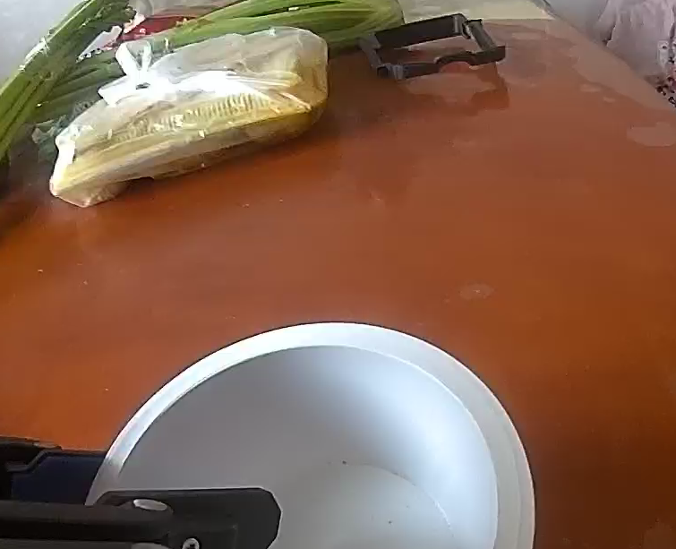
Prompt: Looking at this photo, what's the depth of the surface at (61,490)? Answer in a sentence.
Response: The camera sees the surface at (61,490) at a depth of 12.2 centimeters.

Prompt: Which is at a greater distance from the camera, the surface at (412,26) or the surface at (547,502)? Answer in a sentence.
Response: Ranking the surface at (412,26) and the surface at (547,502) by depth, the farther comes out as the surface at (412,26).

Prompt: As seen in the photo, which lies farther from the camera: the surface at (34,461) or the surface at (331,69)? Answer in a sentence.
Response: Looking at the surface at (34,461) and the surface at (331,69), the one further back is the surface at (331,69).

